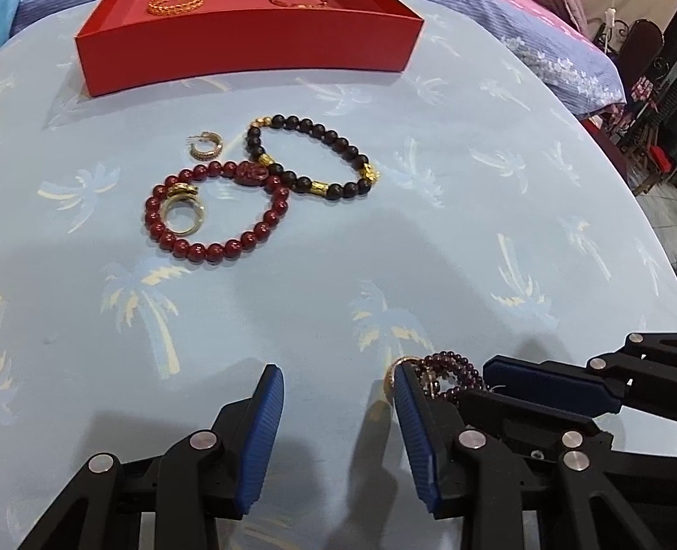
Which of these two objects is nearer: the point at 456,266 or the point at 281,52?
the point at 456,266

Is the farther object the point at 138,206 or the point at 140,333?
the point at 138,206

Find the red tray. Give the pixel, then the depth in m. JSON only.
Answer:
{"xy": [244, 48], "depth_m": 0.192}

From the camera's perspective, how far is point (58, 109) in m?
0.167

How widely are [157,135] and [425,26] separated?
1.062 ft

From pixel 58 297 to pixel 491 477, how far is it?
0.167 meters

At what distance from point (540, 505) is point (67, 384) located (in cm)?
16.0

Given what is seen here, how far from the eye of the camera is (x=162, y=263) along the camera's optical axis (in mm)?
137

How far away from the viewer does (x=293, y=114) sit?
187mm

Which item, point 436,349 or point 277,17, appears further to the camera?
point 277,17

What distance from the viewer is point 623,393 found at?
0.309 feet

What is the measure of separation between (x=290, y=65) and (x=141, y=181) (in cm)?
13.4

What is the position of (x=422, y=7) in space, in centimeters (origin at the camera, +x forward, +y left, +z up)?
(37.3, -11.4, 36.3)

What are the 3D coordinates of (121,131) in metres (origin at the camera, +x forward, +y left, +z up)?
(0.167, 0.125, 0.084)

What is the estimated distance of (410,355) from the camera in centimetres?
14.2

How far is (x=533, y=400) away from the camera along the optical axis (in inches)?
4.75

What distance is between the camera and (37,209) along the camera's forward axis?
0.436ft

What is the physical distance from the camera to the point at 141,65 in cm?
17.3
